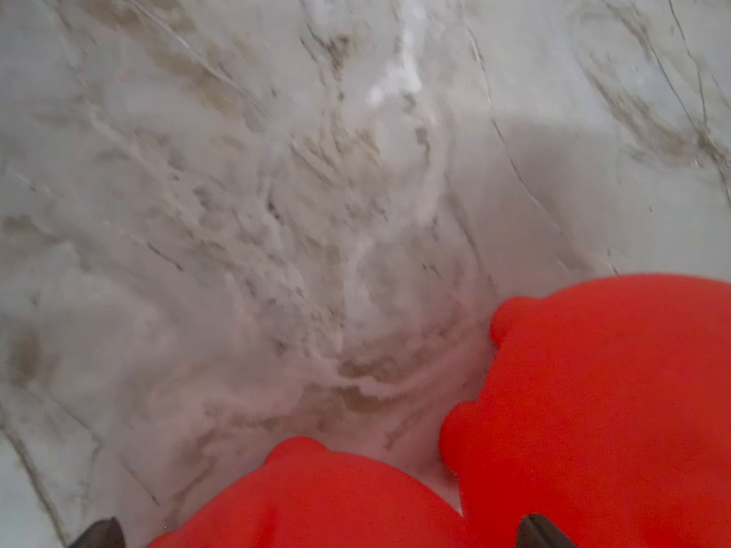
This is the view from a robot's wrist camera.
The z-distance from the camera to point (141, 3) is 14.1 centimetres.
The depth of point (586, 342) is 13.6 centimetres.
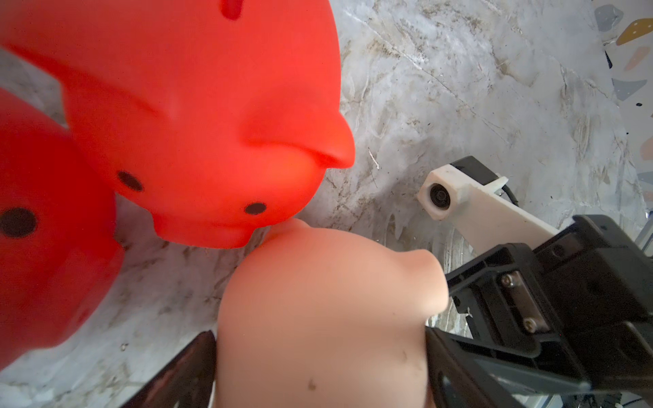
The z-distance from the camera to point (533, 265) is 12.5 centimetres.
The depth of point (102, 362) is 12.6 centimetres.
